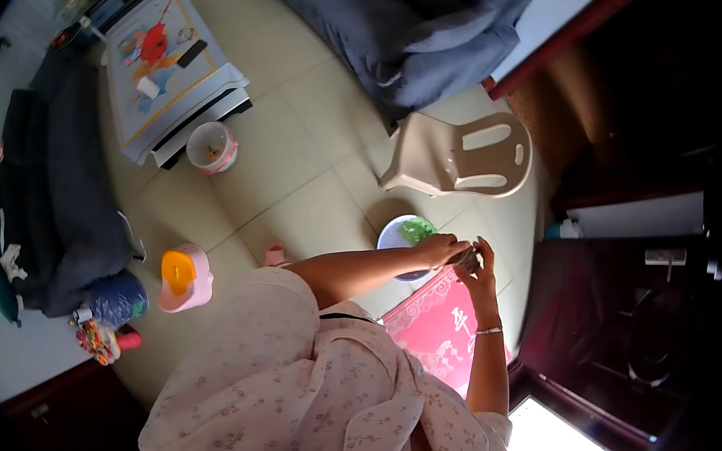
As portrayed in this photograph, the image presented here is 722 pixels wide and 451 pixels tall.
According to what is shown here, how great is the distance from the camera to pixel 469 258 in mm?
477

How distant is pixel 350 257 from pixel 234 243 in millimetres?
1121

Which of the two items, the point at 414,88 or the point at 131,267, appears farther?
the point at 131,267

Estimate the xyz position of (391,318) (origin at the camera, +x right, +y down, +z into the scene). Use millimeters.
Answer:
(175, 522, 1362)

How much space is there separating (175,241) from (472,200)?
1.87 metres

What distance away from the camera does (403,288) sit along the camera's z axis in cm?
135.8

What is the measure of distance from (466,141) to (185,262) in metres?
1.47

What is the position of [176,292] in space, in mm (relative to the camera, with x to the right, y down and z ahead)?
(-940, 366, 1033)

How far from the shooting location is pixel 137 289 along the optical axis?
1028mm

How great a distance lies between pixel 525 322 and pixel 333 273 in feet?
6.09

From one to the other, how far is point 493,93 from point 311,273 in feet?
6.01

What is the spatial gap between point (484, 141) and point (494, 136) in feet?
0.17

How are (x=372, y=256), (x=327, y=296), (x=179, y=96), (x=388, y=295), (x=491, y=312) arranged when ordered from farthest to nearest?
(x=388, y=295) > (x=179, y=96) > (x=491, y=312) > (x=372, y=256) > (x=327, y=296)

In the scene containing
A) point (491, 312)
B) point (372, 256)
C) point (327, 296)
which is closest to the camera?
point (327, 296)

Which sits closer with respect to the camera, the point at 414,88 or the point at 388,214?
the point at 414,88

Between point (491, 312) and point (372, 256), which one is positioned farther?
point (491, 312)

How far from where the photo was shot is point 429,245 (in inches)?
17.55

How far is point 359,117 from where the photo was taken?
126.5 centimetres

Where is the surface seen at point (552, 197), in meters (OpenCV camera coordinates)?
(1.456, -0.187, 1.518)

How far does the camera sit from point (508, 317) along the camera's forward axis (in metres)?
1.52

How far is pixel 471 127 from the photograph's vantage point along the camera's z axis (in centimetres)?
99.8

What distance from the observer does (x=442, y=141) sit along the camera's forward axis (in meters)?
1.08

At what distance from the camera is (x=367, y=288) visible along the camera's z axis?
38.0 cm
